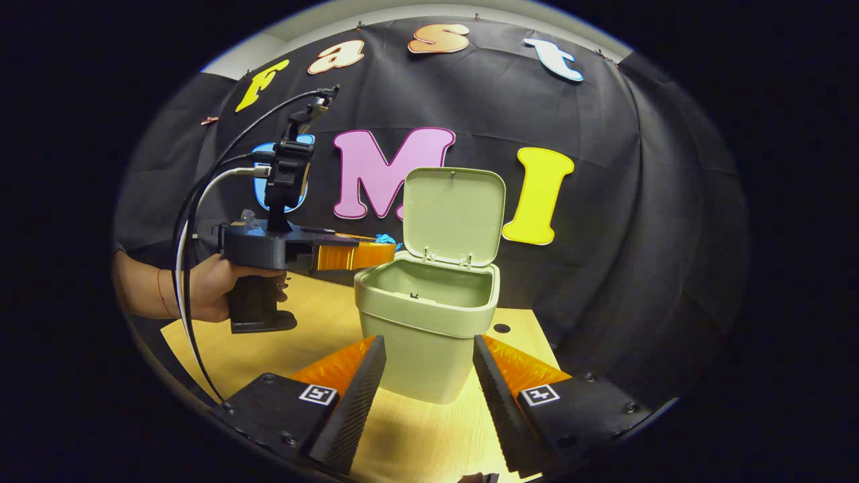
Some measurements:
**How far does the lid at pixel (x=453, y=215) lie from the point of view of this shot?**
15.7 inches

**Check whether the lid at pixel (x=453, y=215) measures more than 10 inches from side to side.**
No

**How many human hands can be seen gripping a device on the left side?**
One hand

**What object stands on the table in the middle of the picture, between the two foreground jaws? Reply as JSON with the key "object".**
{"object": "green bin with an open lid"}

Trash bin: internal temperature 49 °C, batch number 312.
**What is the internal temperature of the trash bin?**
49 °C

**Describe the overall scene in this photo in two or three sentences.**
A green bin with its lid open stands on a light wooden table, with a gripper's two jaws in the foreground. On the left, a hand holds another gripper device with cables beside the bin. Behind them hangs a black cloth decorated with large colourful letters.

